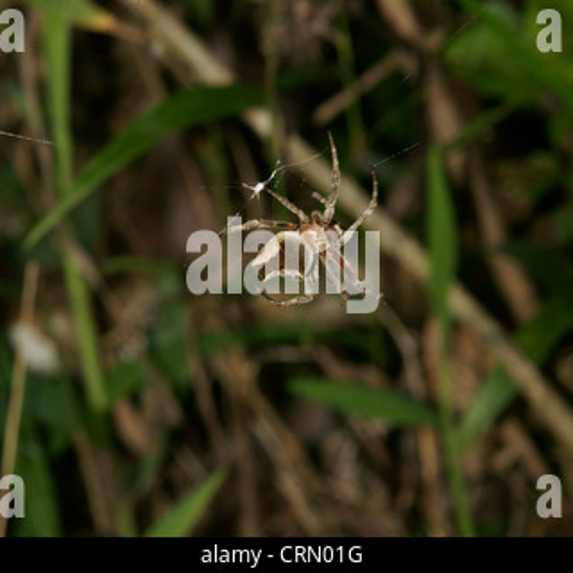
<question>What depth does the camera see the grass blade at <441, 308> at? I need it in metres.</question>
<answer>It's 0.234 m away.</answer>
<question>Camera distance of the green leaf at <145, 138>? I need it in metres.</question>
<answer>I'd estimate 0.210 m.</answer>
